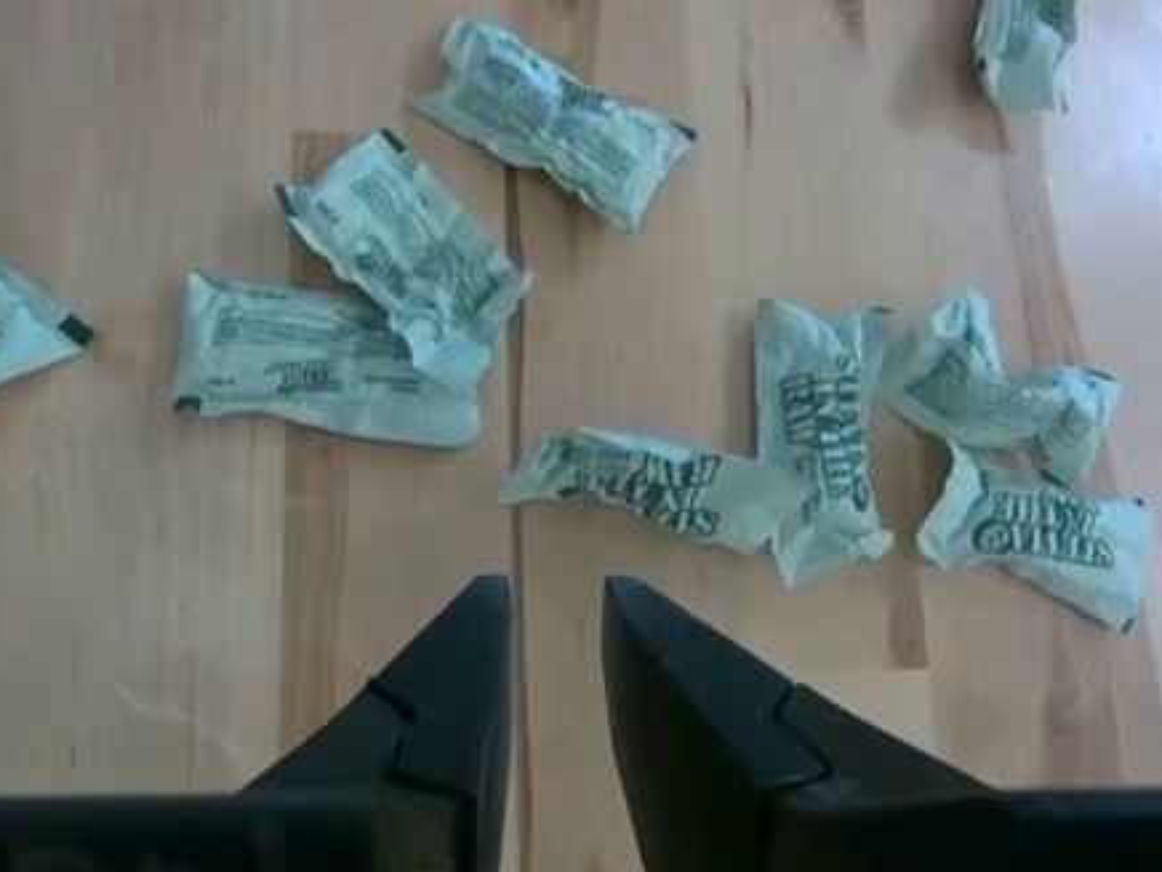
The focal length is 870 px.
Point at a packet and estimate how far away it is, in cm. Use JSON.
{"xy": [513, 102], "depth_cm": 17.5}
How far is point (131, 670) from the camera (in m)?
0.15
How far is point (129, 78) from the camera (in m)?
0.17
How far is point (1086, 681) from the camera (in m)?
0.18
